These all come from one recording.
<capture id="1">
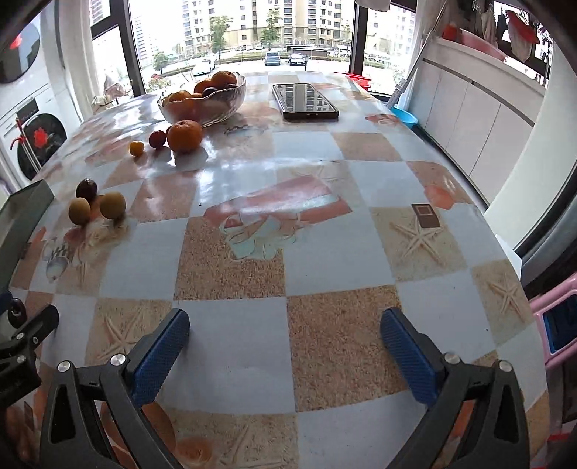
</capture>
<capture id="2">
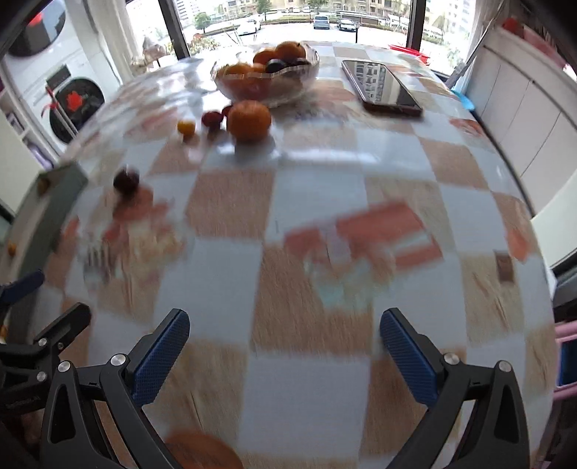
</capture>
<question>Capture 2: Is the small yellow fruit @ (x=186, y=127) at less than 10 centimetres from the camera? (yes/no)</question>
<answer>no</answer>
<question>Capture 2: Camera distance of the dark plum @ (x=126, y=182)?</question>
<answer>I'd say 16.4 centimetres.</answer>
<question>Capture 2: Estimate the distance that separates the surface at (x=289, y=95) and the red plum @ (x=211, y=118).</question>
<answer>It comes to 8.3 centimetres.</answer>
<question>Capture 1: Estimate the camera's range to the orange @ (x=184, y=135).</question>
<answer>I'd say 19.8 centimetres.</answer>
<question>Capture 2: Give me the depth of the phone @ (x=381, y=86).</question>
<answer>Estimated at 22.5 centimetres.</answer>
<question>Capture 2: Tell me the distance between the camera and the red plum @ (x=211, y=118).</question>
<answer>Approximately 19.6 centimetres.</answer>
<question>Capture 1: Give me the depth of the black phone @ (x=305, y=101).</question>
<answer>I'd estimate 28.8 centimetres.</answer>
